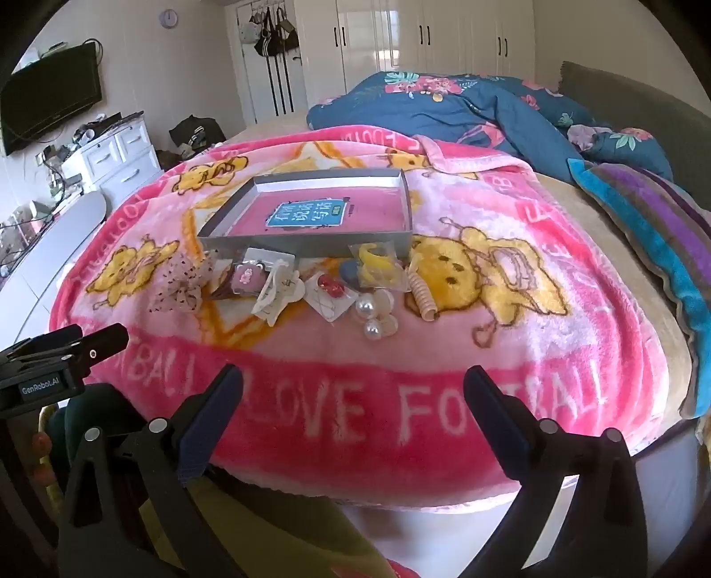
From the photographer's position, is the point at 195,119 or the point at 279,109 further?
the point at 279,109

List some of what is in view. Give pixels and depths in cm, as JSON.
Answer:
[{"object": "shallow grey box", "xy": [310, 242], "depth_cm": 33.6}]

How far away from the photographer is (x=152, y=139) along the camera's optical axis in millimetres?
1459

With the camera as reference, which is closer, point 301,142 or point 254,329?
point 254,329

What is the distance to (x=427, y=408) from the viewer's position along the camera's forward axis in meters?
0.20

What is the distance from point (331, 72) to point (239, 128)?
4.716 ft

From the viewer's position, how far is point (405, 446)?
0.612 feet

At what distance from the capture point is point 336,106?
740mm

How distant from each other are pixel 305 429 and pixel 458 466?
12.9 centimetres

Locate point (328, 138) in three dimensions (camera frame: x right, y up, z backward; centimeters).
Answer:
(-6.8, 42.0, -66.1)

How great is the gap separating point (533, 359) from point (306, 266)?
0.28m

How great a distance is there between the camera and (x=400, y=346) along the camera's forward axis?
24.4 centimetres

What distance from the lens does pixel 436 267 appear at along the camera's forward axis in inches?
12.51

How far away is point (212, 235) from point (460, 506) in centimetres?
47.6

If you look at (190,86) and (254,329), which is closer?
(254,329)

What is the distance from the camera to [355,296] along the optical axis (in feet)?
0.89

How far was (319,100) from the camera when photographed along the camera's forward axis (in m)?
2.26

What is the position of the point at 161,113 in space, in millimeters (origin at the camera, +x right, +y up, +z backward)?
(-1584, 1476, -1454)
